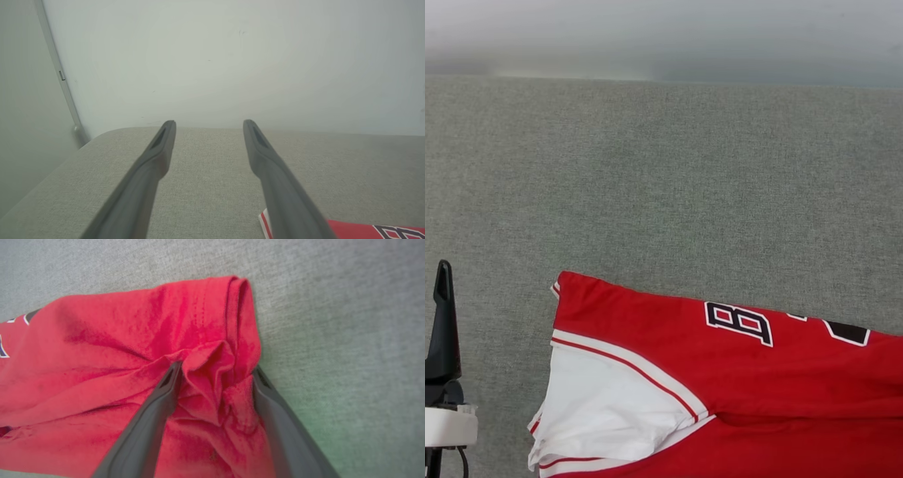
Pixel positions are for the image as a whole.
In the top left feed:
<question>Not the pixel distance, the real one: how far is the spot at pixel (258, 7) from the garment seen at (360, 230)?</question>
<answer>Looks like 56.2cm.</answer>
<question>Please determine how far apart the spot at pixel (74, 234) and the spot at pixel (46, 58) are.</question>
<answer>Estimated: 62.4cm.</answer>
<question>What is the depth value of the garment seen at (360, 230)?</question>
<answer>Around 20.5cm.</answer>
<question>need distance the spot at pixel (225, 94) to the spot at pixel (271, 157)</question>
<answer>Around 55.6cm, point to point.</answer>
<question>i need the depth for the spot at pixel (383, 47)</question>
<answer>Depth: 51.4cm.</answer>
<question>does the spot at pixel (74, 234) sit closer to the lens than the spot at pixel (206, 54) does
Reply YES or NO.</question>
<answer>YES</answer>
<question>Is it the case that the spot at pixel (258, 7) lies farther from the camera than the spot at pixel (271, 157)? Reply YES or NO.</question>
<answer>YES</answer>
